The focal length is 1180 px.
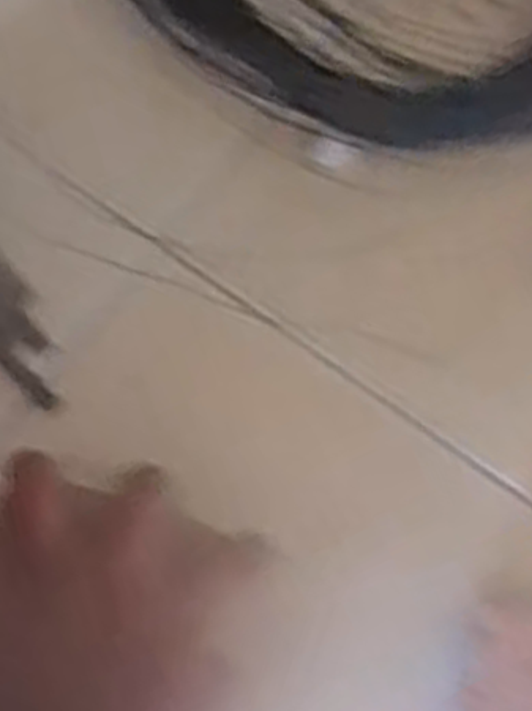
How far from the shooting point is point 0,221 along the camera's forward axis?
571 millimetres

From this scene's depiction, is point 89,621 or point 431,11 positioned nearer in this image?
point 89,621

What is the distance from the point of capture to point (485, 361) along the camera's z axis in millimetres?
579

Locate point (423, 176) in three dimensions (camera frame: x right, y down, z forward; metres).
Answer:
(0.076, -0.088, 0.590)

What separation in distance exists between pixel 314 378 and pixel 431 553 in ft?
0.318

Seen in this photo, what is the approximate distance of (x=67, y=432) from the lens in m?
0.542

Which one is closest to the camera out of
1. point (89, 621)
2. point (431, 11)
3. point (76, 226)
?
point (89, 621)

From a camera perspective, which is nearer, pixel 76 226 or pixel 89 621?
pixel 89 621

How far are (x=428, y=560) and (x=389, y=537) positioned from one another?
2.0 cm

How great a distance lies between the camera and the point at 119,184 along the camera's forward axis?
0.585m

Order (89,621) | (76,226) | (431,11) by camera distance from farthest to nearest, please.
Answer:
(431,11), (76,226), (89,621)

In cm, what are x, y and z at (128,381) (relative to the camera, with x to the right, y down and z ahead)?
(-6.5, 1.2, 55.4)

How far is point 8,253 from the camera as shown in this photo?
0.566 metres

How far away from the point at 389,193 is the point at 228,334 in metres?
0.106

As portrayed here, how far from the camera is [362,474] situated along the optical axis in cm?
55.4

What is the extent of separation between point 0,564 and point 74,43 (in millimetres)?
293

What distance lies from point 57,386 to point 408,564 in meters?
0.180

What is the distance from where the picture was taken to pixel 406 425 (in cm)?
56.7

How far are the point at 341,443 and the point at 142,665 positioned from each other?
17.0 cm

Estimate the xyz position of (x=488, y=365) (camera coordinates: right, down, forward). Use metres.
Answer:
(0.105, 0.005, 0.580)

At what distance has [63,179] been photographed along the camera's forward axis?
0.584 metres

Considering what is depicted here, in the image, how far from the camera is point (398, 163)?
590 mm
